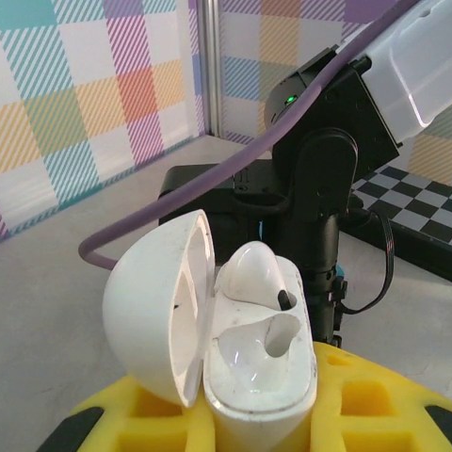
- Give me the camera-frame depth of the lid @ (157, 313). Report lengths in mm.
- Around 57 millimeters.
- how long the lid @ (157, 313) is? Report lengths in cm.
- 3.1 centimeters or so.
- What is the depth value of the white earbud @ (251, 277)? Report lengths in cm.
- Around 7.8 centimeters.
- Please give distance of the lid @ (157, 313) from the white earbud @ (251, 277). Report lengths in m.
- About 0.026 meters.
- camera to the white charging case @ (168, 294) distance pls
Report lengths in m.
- Approximately 0.058 meters.
